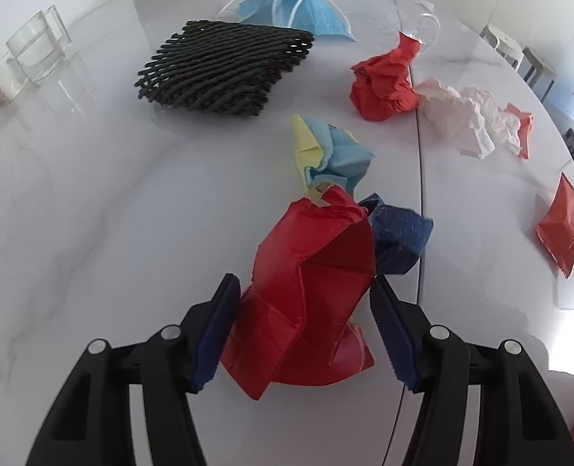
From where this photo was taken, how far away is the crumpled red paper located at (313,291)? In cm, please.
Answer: 9.0 cm
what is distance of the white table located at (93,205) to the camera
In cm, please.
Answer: 15.8 cm
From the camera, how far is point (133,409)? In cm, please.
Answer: 11.2 cm
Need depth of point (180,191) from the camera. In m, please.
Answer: 0.158 m
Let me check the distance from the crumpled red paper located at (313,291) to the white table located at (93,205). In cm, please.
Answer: 17.2 cm
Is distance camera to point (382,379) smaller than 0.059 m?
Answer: no
